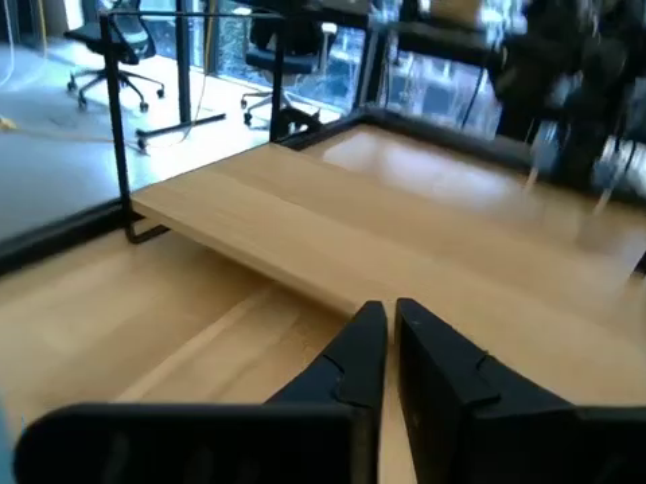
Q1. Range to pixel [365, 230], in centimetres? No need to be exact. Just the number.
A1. 38

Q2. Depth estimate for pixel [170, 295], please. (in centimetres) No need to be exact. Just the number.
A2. 33

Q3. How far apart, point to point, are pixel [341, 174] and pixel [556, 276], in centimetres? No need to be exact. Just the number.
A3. 24

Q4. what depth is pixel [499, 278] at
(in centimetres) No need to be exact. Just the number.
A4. 34

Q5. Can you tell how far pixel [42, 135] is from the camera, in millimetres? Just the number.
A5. 2265

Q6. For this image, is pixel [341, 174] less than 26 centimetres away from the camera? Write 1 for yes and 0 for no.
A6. 0

